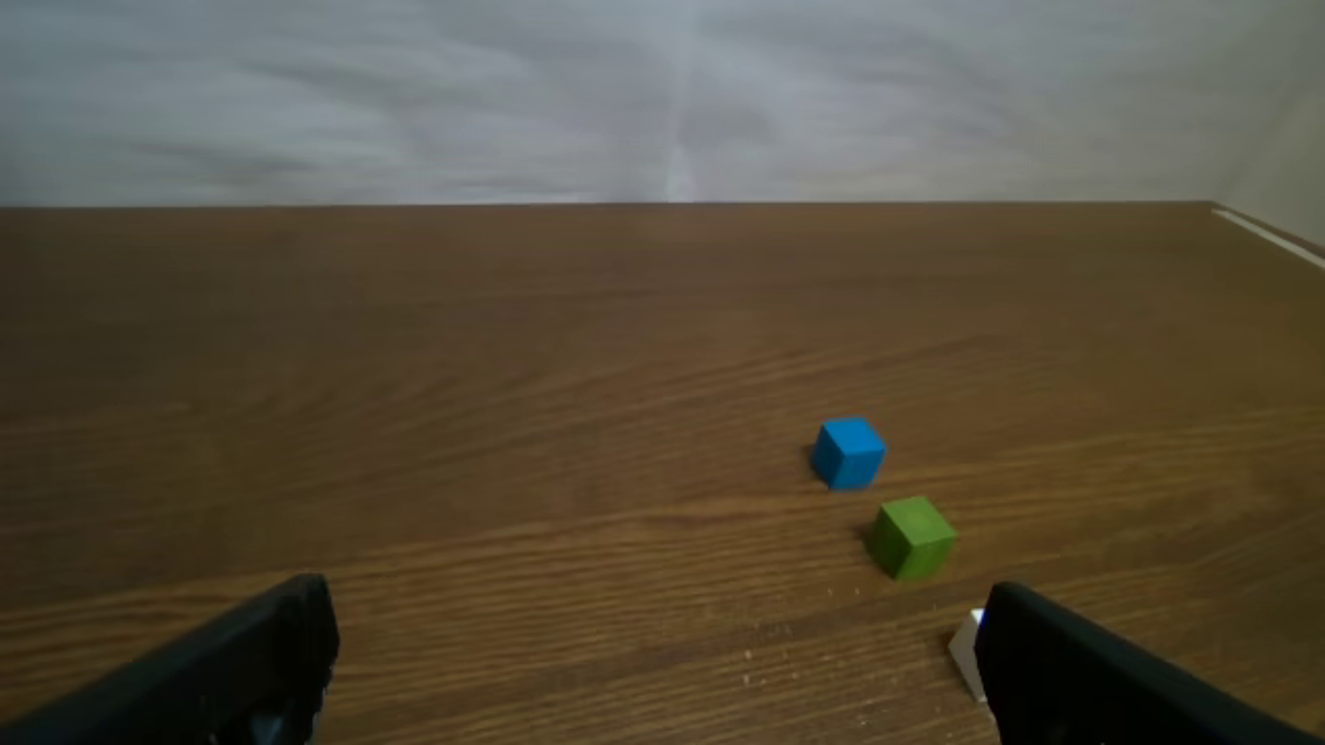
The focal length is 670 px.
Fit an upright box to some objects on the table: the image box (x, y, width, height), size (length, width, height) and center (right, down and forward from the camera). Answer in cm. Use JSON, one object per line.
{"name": "green cube", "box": [870, 497, 86, 82], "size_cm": [2.7, 2.5, 2.7], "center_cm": [11.8, 8.1, 32.4]}

